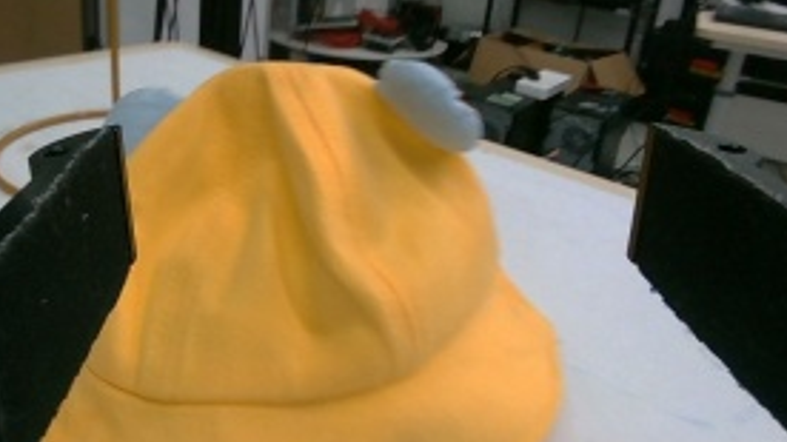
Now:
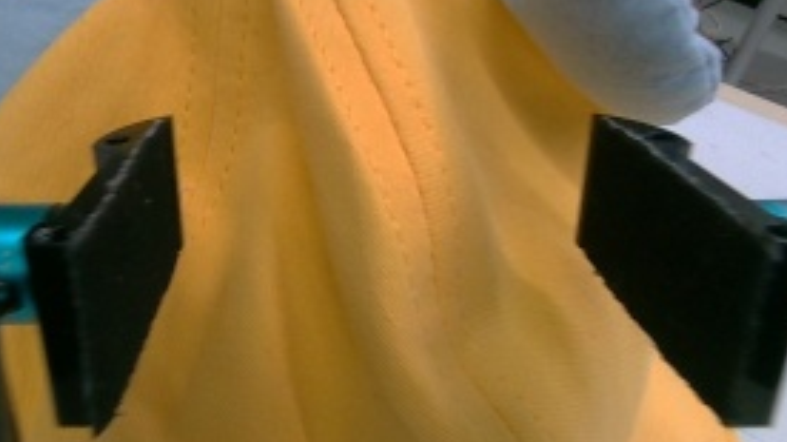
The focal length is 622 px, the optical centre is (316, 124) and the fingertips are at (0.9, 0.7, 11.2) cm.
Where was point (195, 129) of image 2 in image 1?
[229, 168]
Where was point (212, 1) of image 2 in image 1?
[238, 101]
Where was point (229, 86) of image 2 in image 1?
[246, 144]
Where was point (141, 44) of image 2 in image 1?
[200, 125]
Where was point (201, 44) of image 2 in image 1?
[232, 123]
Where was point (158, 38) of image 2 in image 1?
[209, 122]
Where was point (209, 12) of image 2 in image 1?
[236, 107]
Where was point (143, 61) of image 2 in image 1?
[202, 134]
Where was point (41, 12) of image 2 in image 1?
[151, 110]
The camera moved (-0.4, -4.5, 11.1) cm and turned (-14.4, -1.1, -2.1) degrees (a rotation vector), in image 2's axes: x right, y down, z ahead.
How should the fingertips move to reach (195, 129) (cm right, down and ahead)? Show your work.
In image 1: (229, 168)
Lens distortion: small
Corrected for the turn = (229, 168) rotated by (14.4, 1.1, 2.1) degrees = (241, 7)
Parallax in y = 7 - 129 = -122 px
Pixels from centre = 7 - 124 = -117 px
Depth = (focal length * move down - pixels from centre * move ahead) / parallax = (622 * (-4.5) - (-117) * 11.1) / (-122) = (-2799 - (-1298.7)) / (-122) = -1500.3 / (-122) = 12.3 cm
Right of the camera = (x - centre x) * depth / focal length = (195 - 316) * 12.3 / 622 = -2.4 cm
Down from the camera = (y - centre y) * depth / focal length = (129 - 124) * 12.3 / 622 = 0.1 cm
From the fingertips = (right, down, depth) - fingertips = (-2.4, 0.1, 12.3) - (0.9, 0.7, 11.2) = (-3.3, -0.6, 1.1) cm
Between the fingers? maybe
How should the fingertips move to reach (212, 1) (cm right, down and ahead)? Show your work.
In image 1: (238, 101)
Lens distortion: small
Corrected for the turn = (238, 101) rotated by (14.4, 1.1, 2.1) degrees = (251, -63)
Parallax in y = -63 - 1 = -64 px
Pixels from centre = -63 - 124 = -187 px
Depth = (focal length * move down - pixels from centre * move ahead) / parallax = (622 * (-4.5) - (-187) * 11.1) / (-64) = (-2799 - (-2075.7)) / (-64) = -723.3 / (-64) = 11.3 cm
Right of the camera = (x - centre x) * depth / focal length = (212 - 316) * 11.3 / 622 = -1.9 cm
Down from the camera = (y - centre y) * depth / focal length = (1 - 124) * 11.3 / 622 = -2.2 cm
From the fingertips = (right, down, depth) - fingertips = (-1.9, -2.2, 11.3) - (0.9, 0.7, 11.2) = (-2.8, -2.9, 0.1) cm
Between the fingers? no
